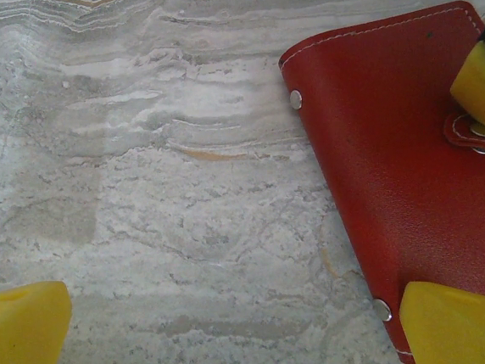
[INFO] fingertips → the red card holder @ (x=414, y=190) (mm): 63
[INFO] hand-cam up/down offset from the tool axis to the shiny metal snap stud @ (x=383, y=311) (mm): 7 down
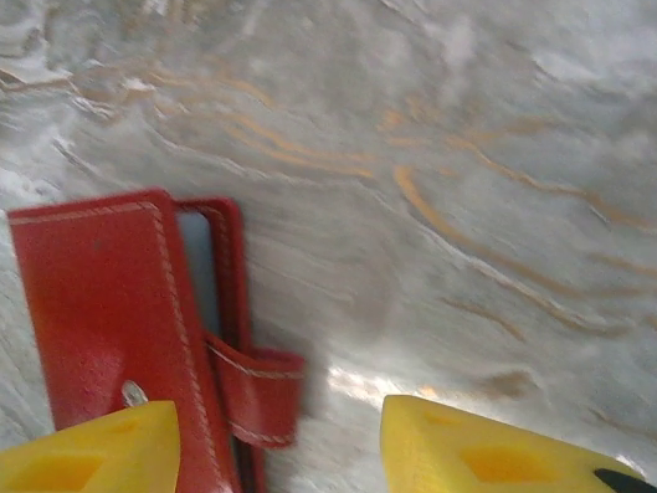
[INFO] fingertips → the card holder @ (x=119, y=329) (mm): 51
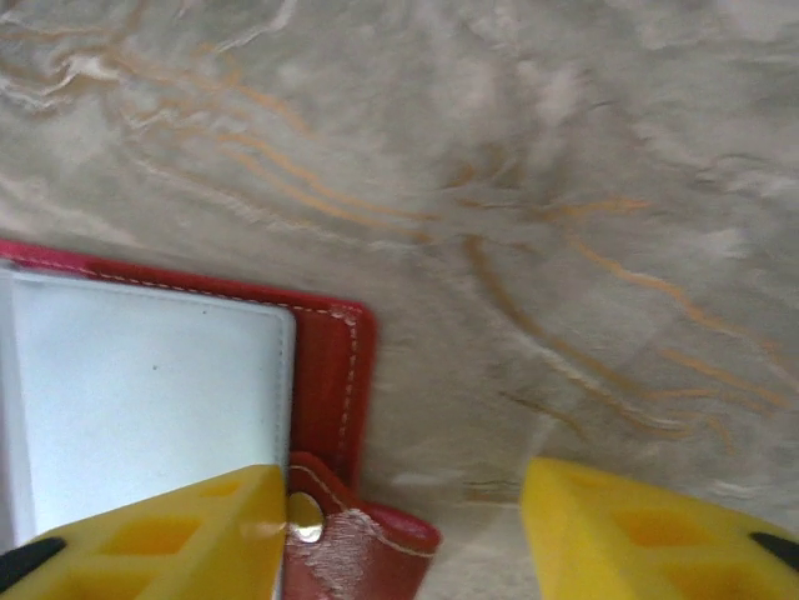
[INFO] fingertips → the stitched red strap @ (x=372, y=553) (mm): 18
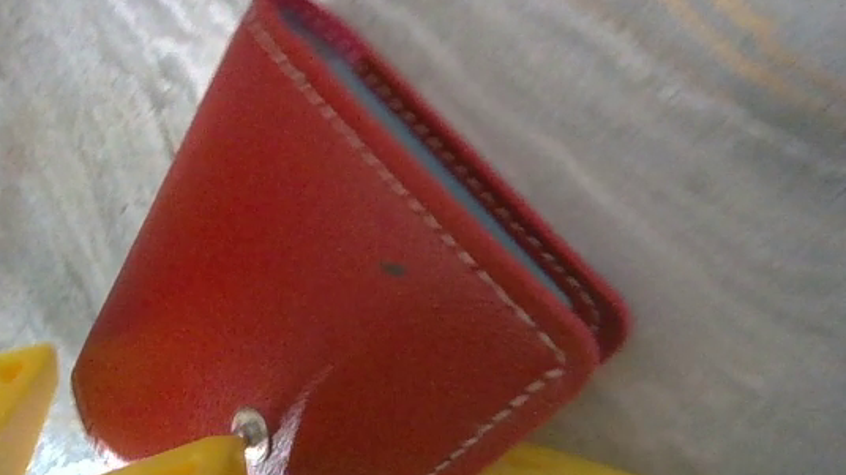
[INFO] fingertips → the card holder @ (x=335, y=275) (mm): 30
